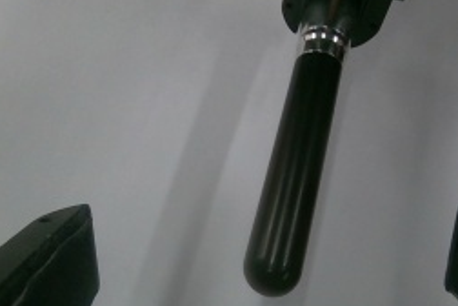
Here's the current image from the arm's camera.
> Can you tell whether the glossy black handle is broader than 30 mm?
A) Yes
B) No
B
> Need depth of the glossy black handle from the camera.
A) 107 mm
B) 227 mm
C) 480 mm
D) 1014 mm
A
